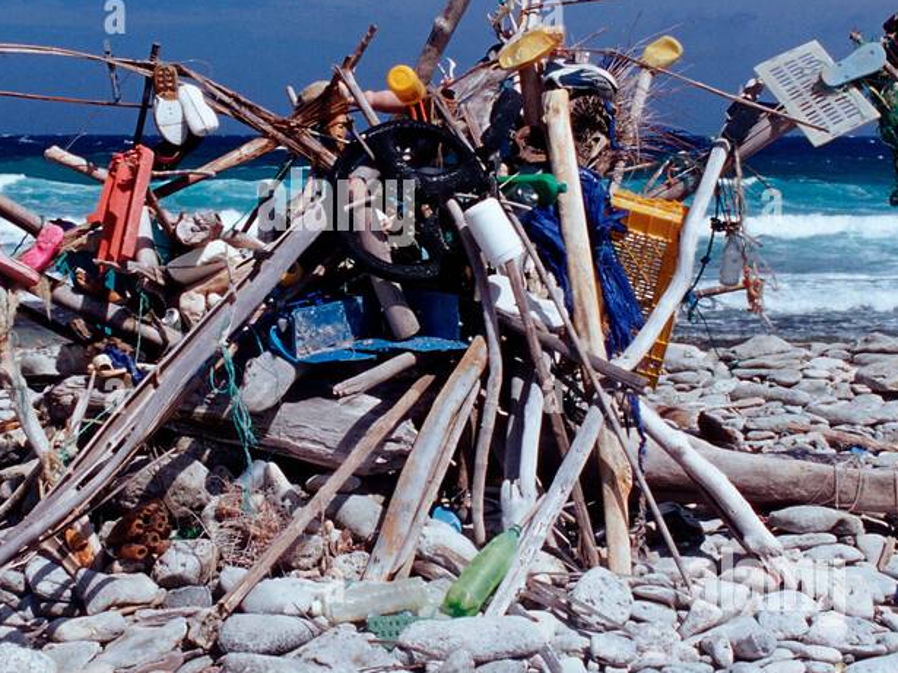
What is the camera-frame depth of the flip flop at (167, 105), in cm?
571.1
